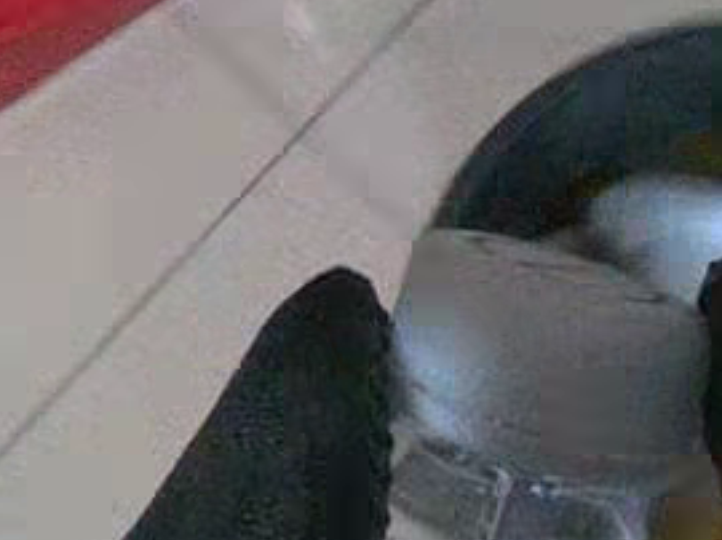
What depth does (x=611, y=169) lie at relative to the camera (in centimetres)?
49.3

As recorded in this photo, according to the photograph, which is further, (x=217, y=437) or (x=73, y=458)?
(x=73, y=458)

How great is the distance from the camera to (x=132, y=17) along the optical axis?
29.17 inches

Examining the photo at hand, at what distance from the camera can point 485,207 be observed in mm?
432

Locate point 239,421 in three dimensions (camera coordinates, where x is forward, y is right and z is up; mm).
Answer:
(80, -9, -11)

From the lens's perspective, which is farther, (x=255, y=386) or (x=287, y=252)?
(x=287, y=252)

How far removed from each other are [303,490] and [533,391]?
0.029 meters

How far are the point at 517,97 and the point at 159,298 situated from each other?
0.263 m

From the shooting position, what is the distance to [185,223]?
717 millimetres

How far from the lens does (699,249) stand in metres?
0.481

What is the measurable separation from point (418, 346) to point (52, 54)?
689 mm

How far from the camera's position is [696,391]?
0.095 meters

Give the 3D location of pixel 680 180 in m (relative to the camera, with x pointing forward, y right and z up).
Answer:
(0.495, 0.149, 0.042)

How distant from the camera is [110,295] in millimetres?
721

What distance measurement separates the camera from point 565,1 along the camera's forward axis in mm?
677

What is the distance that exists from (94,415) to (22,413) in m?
0.049

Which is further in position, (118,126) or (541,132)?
(118,126)

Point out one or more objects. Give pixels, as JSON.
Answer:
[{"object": "clear plastic water bottle", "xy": [522, 535]}]
